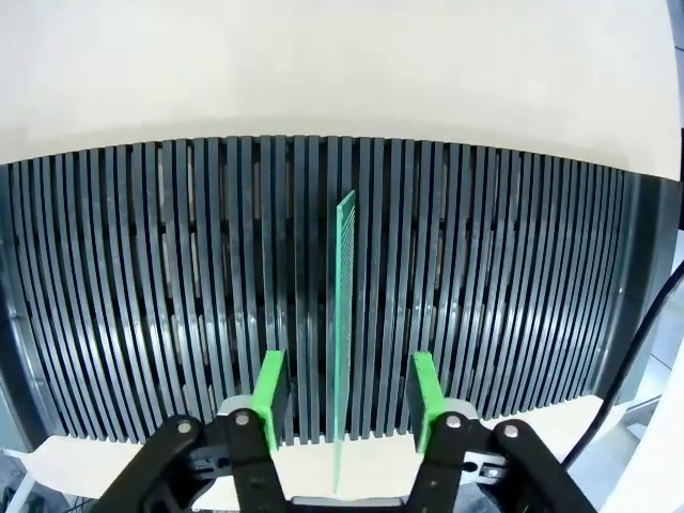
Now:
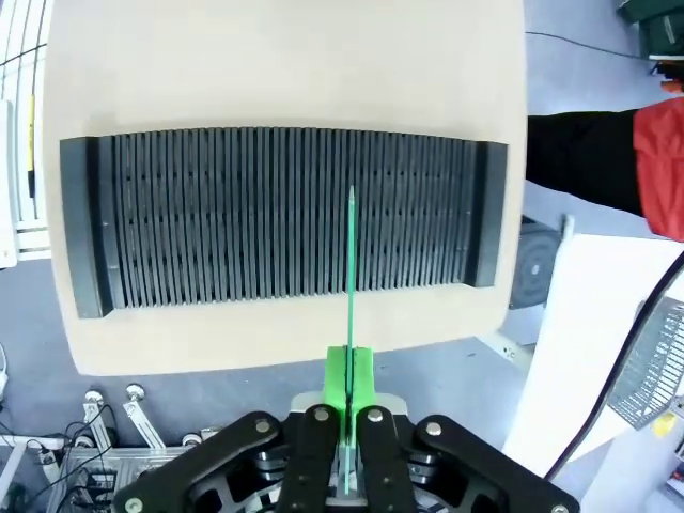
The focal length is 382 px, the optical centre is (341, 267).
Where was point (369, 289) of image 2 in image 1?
hidden
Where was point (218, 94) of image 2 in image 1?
[188, 75]
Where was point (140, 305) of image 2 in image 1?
[86, 435]
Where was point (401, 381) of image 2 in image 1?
hidden
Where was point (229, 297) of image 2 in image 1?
hidden
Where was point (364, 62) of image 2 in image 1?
[465, 19]
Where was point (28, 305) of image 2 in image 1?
hidden
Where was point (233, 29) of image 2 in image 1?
out of view
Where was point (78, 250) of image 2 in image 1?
out of view
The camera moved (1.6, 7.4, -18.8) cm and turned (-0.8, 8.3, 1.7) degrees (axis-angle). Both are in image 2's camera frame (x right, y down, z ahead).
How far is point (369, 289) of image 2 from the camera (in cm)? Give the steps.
In image 1: hidden, so can't triangulate
Estimated depth ≈ 44.0 cm
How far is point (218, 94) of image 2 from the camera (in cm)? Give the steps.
In image 1: (188, 75)
Lens distortion: too large to triangulate
Estimated depth ≈ 34.8 cm
